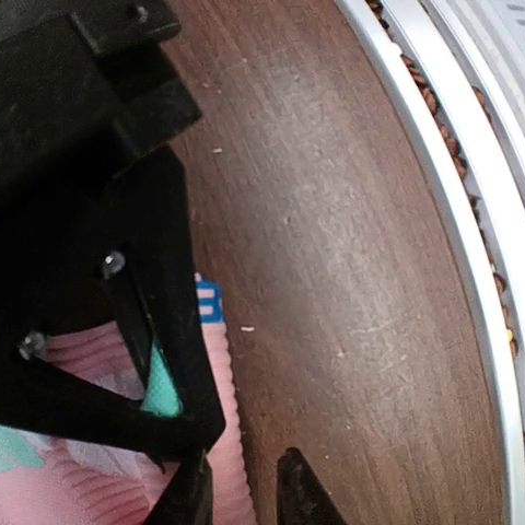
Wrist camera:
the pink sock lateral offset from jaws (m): left: 0.091
